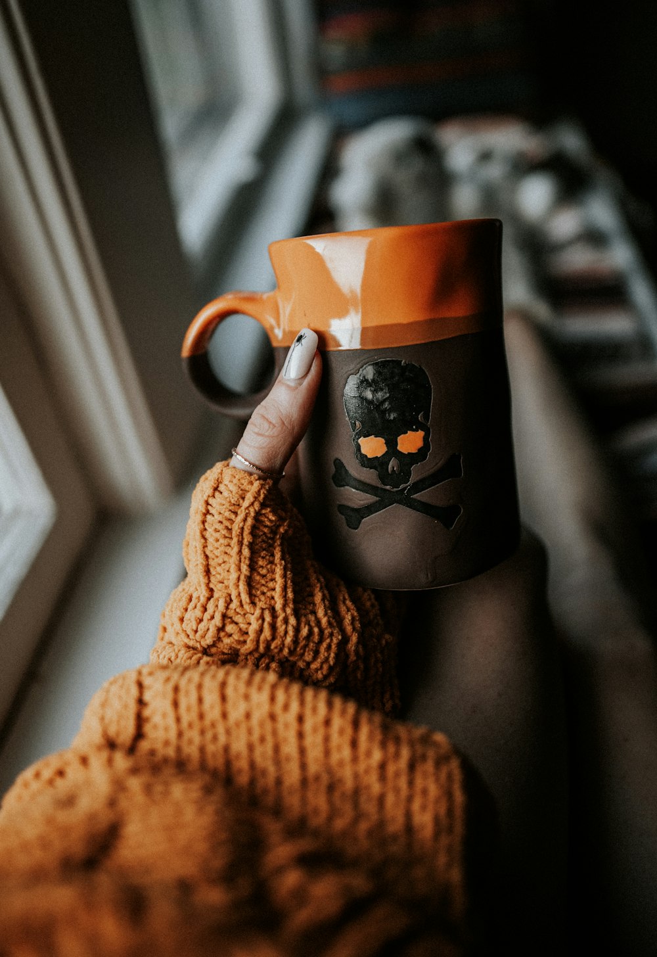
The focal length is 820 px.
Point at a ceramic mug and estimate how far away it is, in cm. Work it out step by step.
Position in the image: (392, 397)
Opposite edges: (355, 233), (435, 587)
Apparent size = √((435 − 355)² + (587 − 233)²) = 363 px
True size ≈ 11.5 cm
Distance from the camera = focal length × true size / apparent size = 820 × 11.5 / 363 = 26.0 cm
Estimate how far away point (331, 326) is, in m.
0.256
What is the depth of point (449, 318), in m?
0.253
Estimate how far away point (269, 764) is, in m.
0.219
